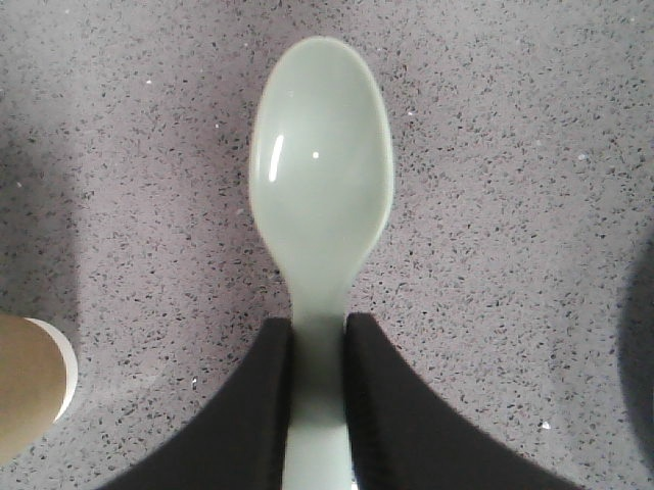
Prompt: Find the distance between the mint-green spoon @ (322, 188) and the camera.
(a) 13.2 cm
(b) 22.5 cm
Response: a

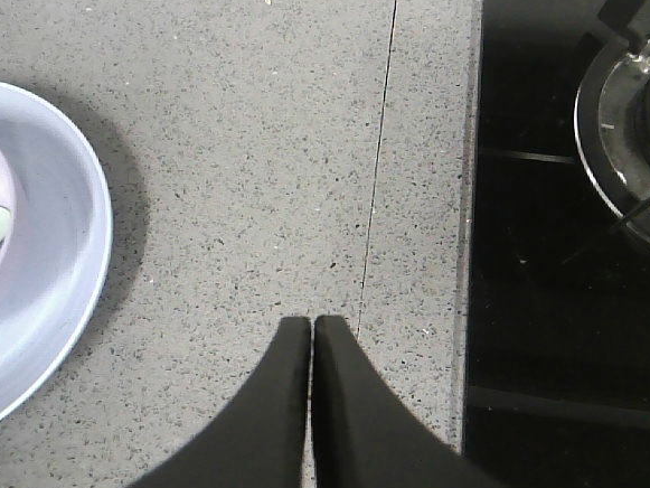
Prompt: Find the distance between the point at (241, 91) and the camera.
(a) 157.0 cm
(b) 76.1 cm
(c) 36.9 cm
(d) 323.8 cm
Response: c

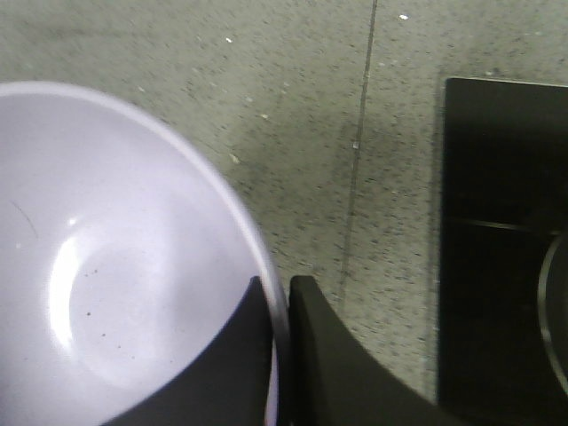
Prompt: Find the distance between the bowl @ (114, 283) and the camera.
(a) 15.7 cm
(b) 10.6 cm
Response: a

